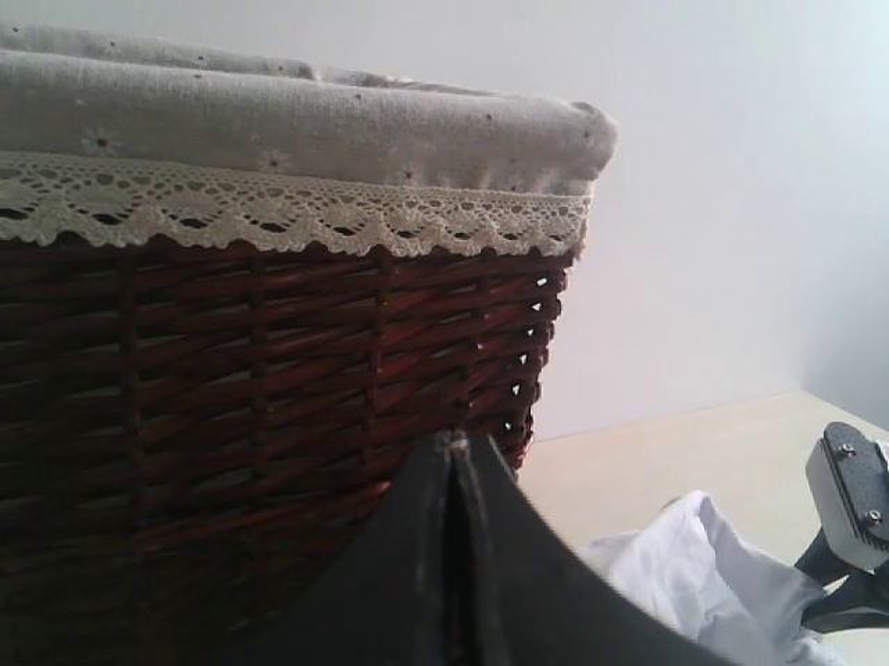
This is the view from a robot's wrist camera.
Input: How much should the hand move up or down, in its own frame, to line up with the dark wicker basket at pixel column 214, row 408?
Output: down by 44 millimeters
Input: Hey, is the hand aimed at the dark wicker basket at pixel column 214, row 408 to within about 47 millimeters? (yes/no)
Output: no
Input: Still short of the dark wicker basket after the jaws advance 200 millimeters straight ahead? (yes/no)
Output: no
